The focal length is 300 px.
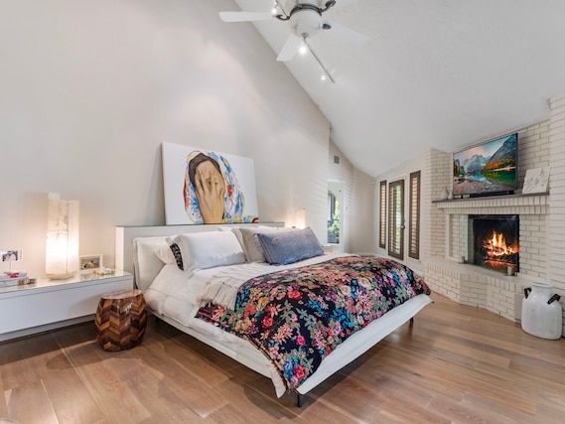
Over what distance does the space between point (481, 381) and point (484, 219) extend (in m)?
2.72

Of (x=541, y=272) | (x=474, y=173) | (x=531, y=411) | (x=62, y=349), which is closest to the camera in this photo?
(x=531, y=411)

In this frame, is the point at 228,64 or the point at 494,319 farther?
the point at 228,64

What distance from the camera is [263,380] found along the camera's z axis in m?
2.09

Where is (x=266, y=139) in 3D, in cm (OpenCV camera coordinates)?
(-25, -115, 481)

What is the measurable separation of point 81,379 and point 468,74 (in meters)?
4.47

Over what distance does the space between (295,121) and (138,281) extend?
3577 millimetres

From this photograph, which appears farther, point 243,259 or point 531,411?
point 243,259

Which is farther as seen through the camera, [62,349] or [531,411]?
[62,349]

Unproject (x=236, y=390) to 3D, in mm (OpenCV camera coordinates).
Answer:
(-295, 1157, 1967)

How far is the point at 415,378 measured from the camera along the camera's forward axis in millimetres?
2124

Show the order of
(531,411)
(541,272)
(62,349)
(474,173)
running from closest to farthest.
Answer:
(531,411), (62,349), (541,272), (474,173)

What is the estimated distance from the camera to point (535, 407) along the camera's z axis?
181cm

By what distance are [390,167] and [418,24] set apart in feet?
12.6

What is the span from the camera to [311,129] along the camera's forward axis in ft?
18.4

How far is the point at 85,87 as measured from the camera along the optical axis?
3044 millimetres

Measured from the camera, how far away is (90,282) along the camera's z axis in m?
2.67

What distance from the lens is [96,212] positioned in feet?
10.3

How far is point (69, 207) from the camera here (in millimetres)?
2785

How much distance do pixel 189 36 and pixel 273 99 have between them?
1.54 m

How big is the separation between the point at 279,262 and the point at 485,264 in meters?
3.05

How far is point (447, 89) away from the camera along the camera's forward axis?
143 inches

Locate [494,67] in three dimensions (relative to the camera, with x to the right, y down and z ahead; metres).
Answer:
(2.14, -1.46, 3.03)
